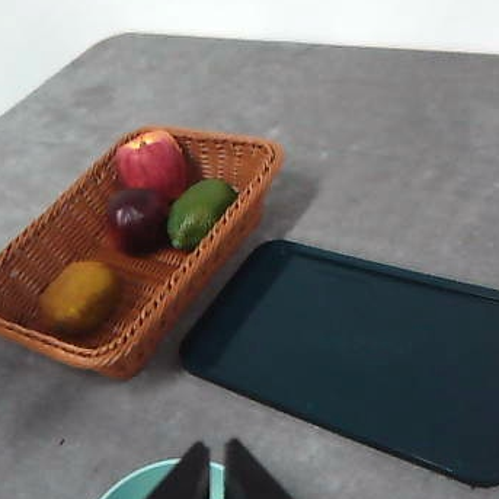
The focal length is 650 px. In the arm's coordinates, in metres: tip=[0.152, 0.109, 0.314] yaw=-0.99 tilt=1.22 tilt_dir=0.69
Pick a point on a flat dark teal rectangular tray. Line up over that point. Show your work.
Flat dark teal rectangular tray: pixel (377, 355)
Where the gripper would land: below the picture
Offset right in the picture ~ 0.050 m
Offset up in the picture ~ 0.272 m
Picture right, in the arm's axes = (cos(yaw), sin(yaw)) = (cos(-0.99), sin(-0.99)) = (0.549, -0.836)
Picture up, in the arm's axes = (-sin(yaw), cos(yaw)) = (0.836, 0.549)
Move = offset right * picture right + offset up * picture up = 0.050 * (0.549, -0.836) + 0.272 * (0.836, 0.549) = (0.255, 0.108) m
Target = tip + move = (0.152, 0.109) + (0.255, 0.108) = (0.407, 0.217) m
Length of the move = sqrt(0.255**2 + 0.108**2) = 0.277 m
Lined up before the move (within 0.02 m)? 0.277 >= 0.02, so no
